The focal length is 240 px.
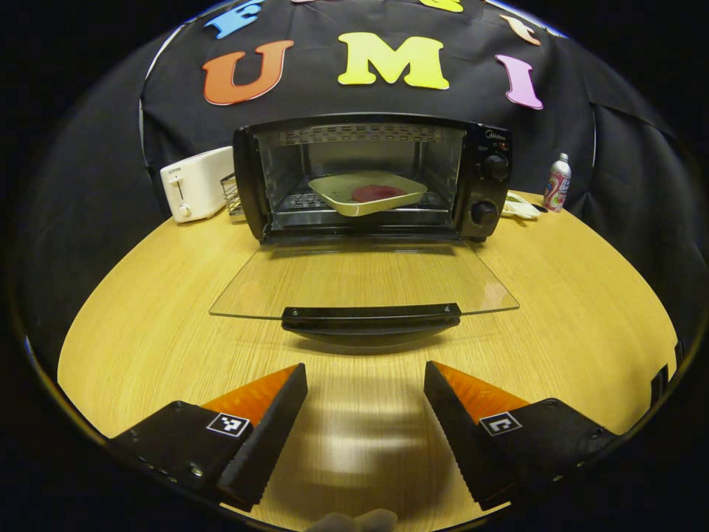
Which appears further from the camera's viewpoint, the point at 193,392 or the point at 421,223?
the point at 421,223

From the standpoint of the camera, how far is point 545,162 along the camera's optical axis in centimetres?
52.9

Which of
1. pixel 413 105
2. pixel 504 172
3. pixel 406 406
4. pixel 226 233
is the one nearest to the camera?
pixel 406 406

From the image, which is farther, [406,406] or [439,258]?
[439,258]

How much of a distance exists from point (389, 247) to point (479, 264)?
0.114 metres

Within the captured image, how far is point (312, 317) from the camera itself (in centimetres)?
16.7

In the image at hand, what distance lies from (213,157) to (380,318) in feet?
1.579

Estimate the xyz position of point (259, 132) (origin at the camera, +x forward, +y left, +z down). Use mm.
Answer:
(200, 104, -162)

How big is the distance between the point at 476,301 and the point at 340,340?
0.137m

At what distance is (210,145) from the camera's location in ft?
1.677

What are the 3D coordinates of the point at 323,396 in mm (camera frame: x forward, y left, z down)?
(146, 25, 107)

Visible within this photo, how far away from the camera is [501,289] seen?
8.55 inches

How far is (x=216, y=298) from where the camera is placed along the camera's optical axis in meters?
0.229

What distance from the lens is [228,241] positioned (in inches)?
13.07

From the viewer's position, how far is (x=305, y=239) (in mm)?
280

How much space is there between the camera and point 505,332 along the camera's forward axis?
175mm

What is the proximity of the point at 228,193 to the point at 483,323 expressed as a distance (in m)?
0.450

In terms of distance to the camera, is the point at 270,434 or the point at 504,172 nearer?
the point at 270,434

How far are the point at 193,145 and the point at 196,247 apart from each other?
47.4cm

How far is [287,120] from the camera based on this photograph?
0.192 metres

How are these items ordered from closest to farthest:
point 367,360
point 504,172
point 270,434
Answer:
point 270,434 → point 367,360 → point 504,172

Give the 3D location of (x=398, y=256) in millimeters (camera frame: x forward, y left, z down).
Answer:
(276, -52, -14)

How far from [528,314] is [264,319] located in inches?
10.28
